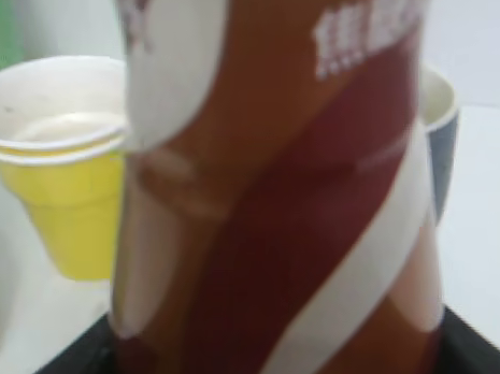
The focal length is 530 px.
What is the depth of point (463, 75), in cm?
36.3
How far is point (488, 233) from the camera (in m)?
0.275
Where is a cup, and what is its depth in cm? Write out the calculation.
Pixel: (46, 117)
Opposite edges: (42, 59), (42, 240)
Size in pixels = 240 - 59 = 181 px
Real size: about 7.9 cm
Depth = focal length * real size / size in pixels = 530 * 7.9 / 181 = 23.1 cm
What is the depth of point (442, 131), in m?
0.207
